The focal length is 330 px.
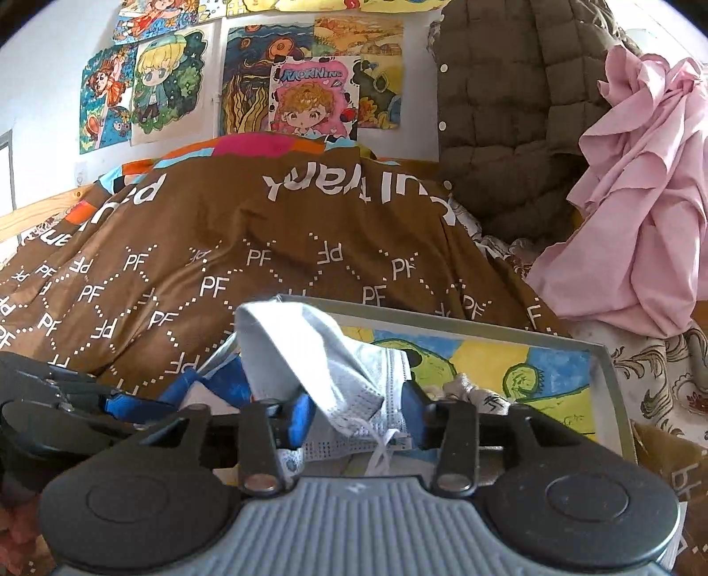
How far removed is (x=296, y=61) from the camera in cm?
73.5

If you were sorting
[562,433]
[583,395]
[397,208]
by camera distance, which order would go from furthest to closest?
1. [397,208]
2. [583,395]
3. [562,433]

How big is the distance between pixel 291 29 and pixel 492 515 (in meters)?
1.082

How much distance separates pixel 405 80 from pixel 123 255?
860mm

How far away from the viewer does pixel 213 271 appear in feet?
1.233

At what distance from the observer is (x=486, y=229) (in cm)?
57.3

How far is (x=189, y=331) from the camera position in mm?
328

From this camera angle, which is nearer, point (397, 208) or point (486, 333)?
point (486, 333)

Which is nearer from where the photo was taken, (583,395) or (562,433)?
(562,433)

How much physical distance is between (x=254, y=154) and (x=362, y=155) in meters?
0.189

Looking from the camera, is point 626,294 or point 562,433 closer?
point 562,433

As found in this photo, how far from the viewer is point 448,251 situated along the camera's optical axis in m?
0.398

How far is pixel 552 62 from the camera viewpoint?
0.371 m

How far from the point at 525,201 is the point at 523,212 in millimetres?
20

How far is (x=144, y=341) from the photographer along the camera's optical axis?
298 millimetres

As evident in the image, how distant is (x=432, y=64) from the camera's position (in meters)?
0.766

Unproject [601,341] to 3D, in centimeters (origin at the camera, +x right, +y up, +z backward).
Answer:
(24.9, -3.5, -26.9)

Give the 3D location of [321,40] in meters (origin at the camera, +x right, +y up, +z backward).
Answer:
(-0.109, 0.770, -0.711)

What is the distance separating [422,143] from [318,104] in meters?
0.325

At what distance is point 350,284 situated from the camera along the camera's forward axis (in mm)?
378

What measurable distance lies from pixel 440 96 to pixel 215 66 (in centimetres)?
66.6

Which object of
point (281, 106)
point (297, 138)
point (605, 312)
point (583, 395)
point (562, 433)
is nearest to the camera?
point (562, 433)

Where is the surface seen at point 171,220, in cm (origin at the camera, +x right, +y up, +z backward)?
(-27.6, 12.7, -41.4)
